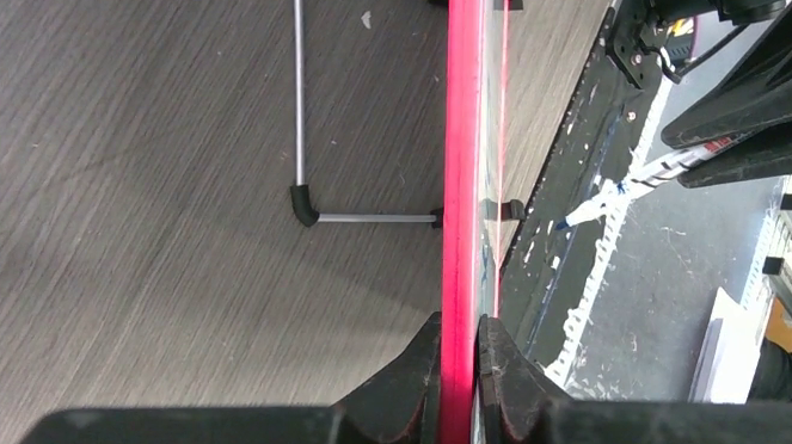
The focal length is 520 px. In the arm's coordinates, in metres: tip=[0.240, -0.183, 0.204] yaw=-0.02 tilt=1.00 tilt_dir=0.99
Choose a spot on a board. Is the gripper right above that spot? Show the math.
Board: at (467, 80)
Going straight down, the gripper lands at: (253, 272)
Gap right in the picture ≈ -0.031 m, ignoring height (the point only appears right of the landing spot because of the viewpoint)
Gap up in the picture ≈ 0.055 m
Picture right, in the arm's axes = (cos(yaw), sin(yaw)) = (cos(-0.02), sin(-0.02)) = (1.000, -0.020)
Picture up, in the arm's axes = (-sin(yaw), cos(yaw)) = (0.020, 1.000)
Move = gap right × picture right + gap up × picture up = -0.031 × (1.000, -0.020) + 0.055 × (0.020, 1.000) = (-0.030, 0.056) m
New position = tip + move = (0.240, -0.183) + (-0.030, 0.056) = (0.210, -0.127) m
Distance to move = √((-0.030)² + 0.056²) = 0.064 m
Lined up (within 0.02 m)? 0.064 ≥ 0.02, so no
